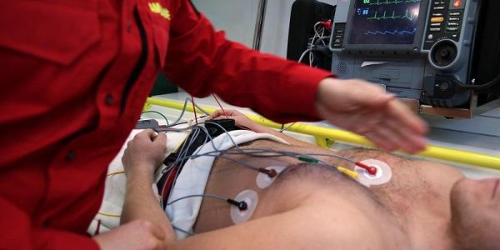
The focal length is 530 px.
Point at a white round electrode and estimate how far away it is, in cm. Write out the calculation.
Location: (377, 177)
Endpoints: (356, 172), (392, 172)
Span in pixels = 392 - 356 = 36 px
Actual span ≈ 5.3 cm
Distance = focal length × actual span / span in pixels = 530 × 5.3 / 36 = 78.0 cm
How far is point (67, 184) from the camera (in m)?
0.56
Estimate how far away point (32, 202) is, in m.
0.54
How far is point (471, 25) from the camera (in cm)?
103.0
